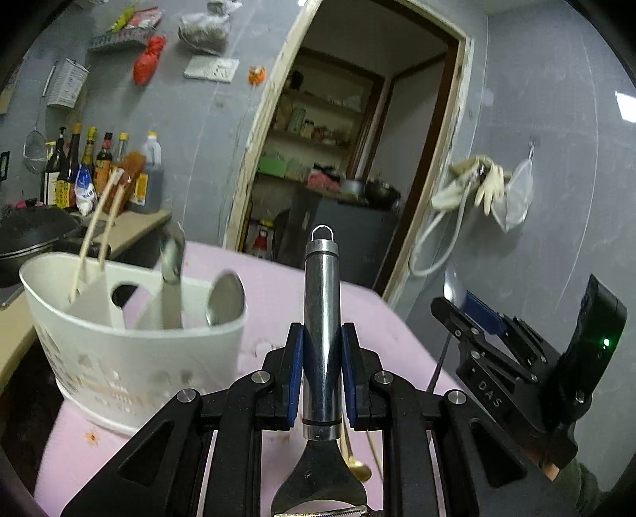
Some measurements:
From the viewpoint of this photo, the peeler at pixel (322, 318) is 113mm away.
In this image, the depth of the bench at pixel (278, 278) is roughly 473mm.
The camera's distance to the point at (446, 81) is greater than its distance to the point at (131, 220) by 254mm.
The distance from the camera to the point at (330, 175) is 1901mm.
